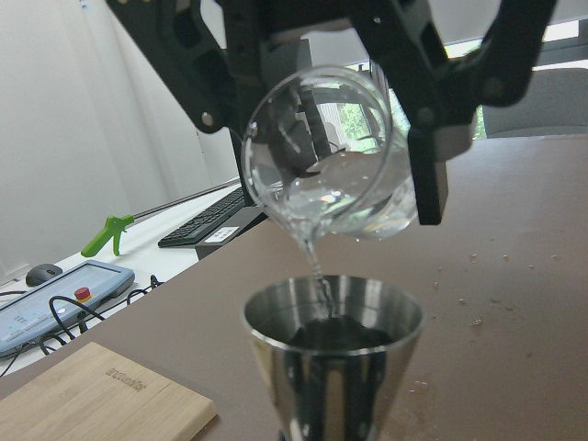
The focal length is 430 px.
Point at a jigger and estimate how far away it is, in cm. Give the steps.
Position in the image: (332, 395)
Edges: (256, 358), (409, 358)
Size in pixels = 409 - 256 = 153 px
Real size ~ 4.2 cm
Distance from the camera = focal length * real size / size in pixels = 430 * 4.2 / 153 = 11.8 cm
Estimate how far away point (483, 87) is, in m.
0.121
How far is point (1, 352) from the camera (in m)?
0.765
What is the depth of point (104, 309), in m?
0.891
